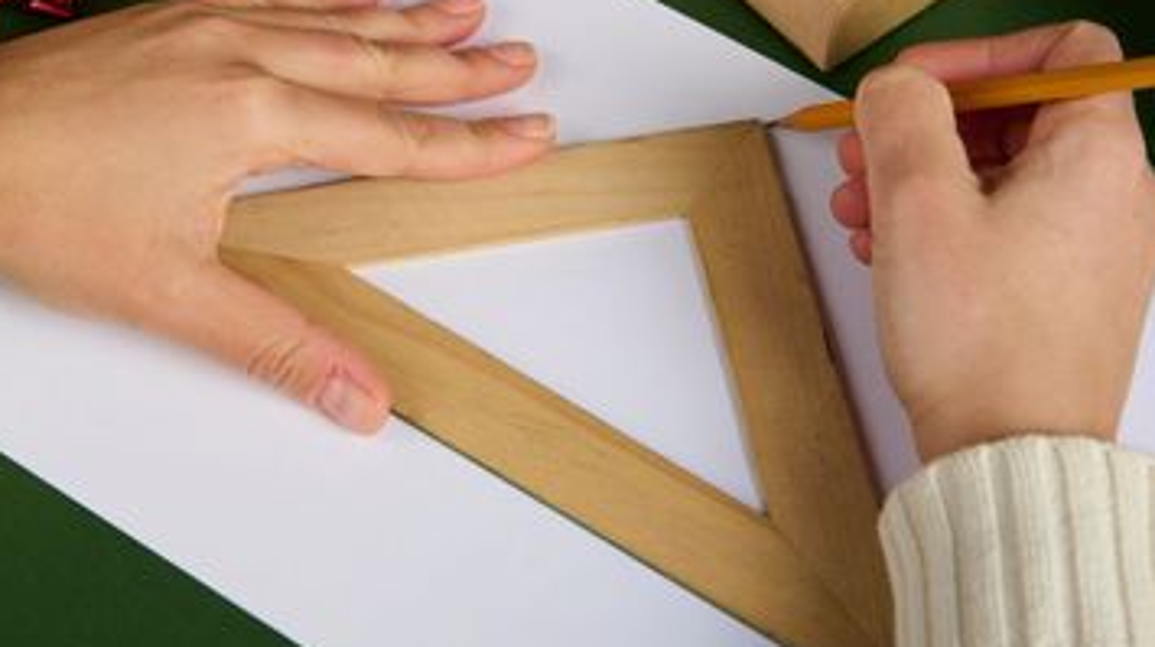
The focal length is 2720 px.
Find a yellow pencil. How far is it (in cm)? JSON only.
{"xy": [1124, 73], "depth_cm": 73.5}
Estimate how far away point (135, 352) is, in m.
0.79
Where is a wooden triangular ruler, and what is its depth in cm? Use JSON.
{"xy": [580, 450], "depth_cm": 77.0}
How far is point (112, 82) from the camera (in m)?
0.79
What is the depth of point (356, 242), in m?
0.81
